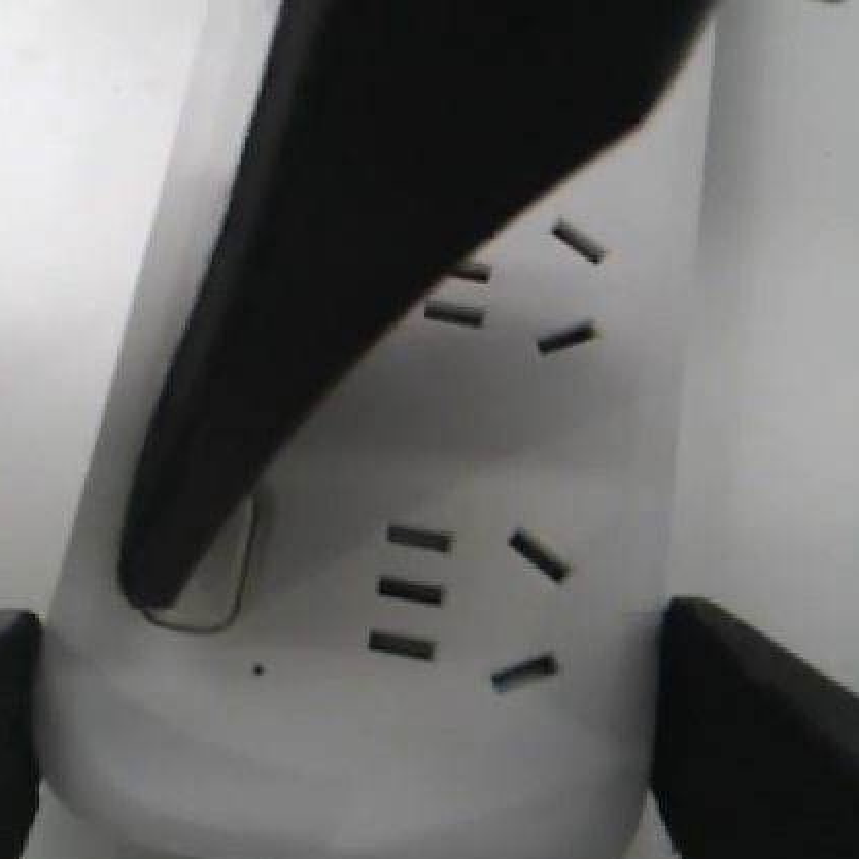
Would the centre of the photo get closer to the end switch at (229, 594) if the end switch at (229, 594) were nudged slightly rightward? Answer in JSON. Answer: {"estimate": "yes"}
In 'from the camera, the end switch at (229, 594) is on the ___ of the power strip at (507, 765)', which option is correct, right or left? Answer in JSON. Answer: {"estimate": "left"}
